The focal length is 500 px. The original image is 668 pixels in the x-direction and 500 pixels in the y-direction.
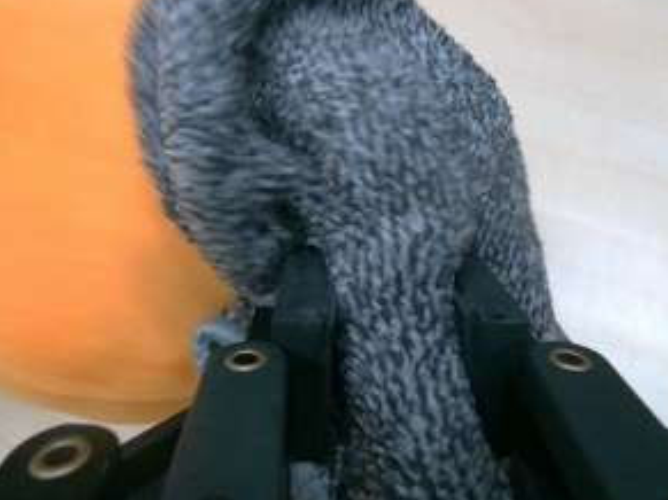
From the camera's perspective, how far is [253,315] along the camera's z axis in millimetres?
86

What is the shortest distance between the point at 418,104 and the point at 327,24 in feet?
0.071

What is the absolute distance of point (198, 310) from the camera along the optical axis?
0.329ft

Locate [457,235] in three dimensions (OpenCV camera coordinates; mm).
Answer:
(19, -2, 78)

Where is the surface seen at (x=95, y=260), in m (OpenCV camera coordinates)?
(-0.045, 0.002, 0.093)

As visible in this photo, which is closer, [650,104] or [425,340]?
[425,340]

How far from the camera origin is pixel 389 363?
72 millimetres

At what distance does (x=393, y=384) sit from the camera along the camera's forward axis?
0.071 m

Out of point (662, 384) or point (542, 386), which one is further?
point (662, 384)

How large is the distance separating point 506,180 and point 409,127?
28 millimetres

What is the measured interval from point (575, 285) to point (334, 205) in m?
0.139

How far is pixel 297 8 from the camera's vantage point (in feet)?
0.274

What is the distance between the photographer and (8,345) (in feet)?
0.300

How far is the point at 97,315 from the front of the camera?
0.092 metres

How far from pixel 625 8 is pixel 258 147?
0.262 m

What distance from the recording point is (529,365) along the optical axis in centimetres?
7.0
